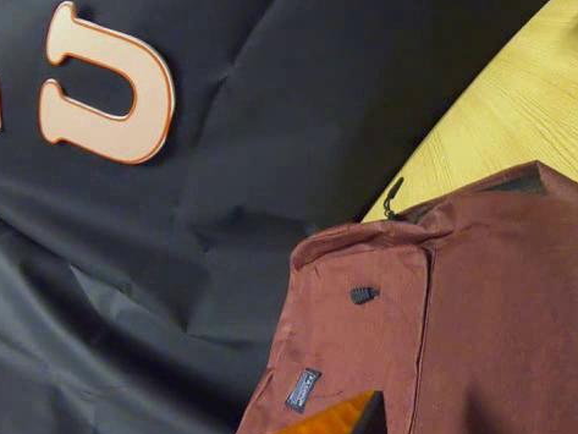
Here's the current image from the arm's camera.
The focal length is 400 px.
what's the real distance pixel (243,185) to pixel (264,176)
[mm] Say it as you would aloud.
Forty-three millimetres

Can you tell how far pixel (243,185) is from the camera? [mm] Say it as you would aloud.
Six hundred seventy-four millimetres

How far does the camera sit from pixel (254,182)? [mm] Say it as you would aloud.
Six hundred seventy millimetres

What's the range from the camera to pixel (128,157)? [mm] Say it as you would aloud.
Six hundred sixty-four millimetres

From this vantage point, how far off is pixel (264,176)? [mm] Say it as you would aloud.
Six hundred fifty-nine millimetres

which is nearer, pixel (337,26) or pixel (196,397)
Pixel (337,26)

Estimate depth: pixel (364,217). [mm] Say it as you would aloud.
Seven hundred eight millimetres

